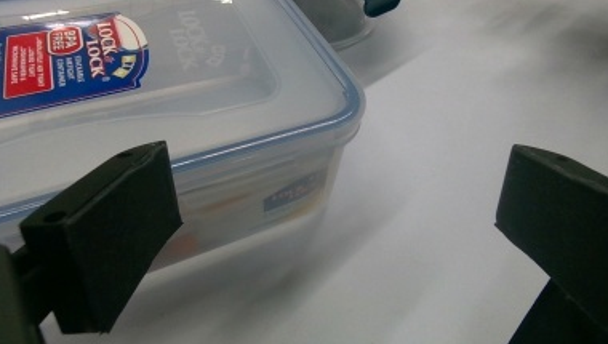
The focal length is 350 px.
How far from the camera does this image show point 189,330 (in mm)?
136

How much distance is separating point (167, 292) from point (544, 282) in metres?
0.168

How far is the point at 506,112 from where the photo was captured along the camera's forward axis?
0.749 ft

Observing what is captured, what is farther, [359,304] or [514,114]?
[514,114]

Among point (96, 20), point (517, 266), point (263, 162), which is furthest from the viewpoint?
point (517, 266)

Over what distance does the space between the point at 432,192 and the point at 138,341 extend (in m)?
0.150

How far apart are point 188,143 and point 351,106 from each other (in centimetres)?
5.7

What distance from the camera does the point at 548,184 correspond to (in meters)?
0.074

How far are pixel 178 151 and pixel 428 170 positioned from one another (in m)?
0.138

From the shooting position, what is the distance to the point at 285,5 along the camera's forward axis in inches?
6.32

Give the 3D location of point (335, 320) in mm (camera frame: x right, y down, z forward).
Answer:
(13, 60, 142)

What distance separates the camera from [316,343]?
13.6 centimetres

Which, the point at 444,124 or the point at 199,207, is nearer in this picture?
the point at 199,207

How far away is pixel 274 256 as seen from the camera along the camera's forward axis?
15.7 cm

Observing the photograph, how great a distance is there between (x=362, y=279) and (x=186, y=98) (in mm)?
104

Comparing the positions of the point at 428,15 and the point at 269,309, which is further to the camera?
the point at 428,15

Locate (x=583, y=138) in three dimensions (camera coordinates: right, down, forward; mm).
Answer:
(182, -22, 218)

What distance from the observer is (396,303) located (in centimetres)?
14.8

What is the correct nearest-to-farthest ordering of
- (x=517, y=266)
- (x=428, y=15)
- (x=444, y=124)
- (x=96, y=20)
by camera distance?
1. (x=96, y=20)
2. (x=517, y=266)
3. (x=444, y=124)
4. (x=428, y=15)

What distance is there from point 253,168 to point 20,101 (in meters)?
0.076

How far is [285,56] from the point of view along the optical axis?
136 mm

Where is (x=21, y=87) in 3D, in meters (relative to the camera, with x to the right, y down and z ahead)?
(-0.092, -0.028, 0.114)

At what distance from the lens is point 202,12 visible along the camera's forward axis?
15.0 centimetres
